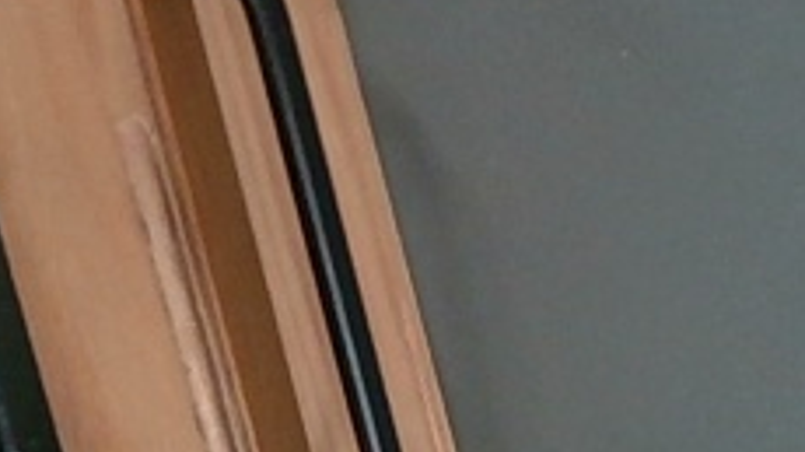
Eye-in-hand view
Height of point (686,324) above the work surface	0.0 cm
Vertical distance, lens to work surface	44.4 cm
